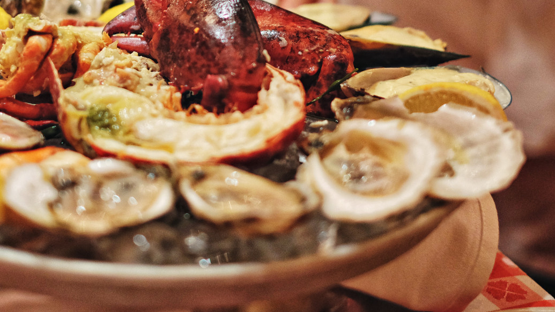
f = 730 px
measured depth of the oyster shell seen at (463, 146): 36 centimeters.
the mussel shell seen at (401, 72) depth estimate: 44 centimeters.
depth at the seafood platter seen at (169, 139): 36 centimeters.
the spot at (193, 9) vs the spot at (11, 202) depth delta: 11 centimeters.
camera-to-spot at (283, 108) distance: 38 centimeters.
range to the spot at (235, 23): 39 centimeters.
